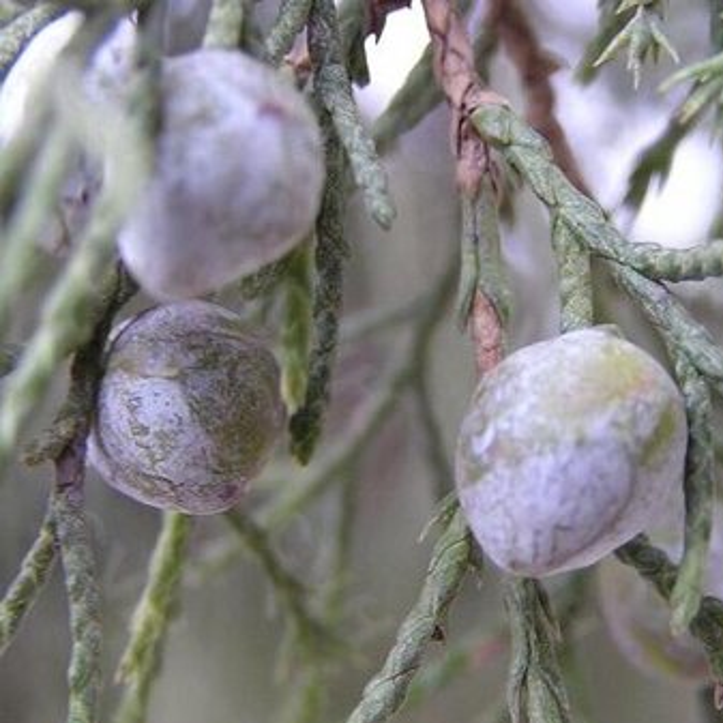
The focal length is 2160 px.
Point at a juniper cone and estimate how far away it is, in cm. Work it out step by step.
Position in the image: (224, 176)
Edge pixels: (181, 297), (262, 65)
Size in pixels = sqrt((262 - 181)^2 + (297 - 65)^2) = 246 px
True size: about 1.2 cm
Distance from the camera = focal length * true size / size in pixels = 2160 * 1.2 / 246 = 10.5 cm
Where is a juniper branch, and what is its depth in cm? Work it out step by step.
Position in the image: (322, 301)
Edge pixels: (305, 460), (327, 116)
Size in pixels = sqrt((327 - 305)^2 + (460 - 116)^2) = 345 px
True size: about 2.0 cm
Distance from the camera = focal length * true size / size in pixels = 2160 * 2.0 / 345 = 12.5 cm
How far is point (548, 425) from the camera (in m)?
0.109
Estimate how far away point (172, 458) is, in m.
0.119
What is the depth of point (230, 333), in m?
0.122
